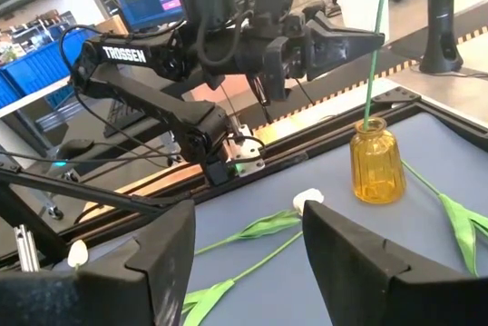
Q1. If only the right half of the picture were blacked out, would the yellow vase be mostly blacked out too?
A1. yes

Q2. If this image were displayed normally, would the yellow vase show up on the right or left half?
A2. right

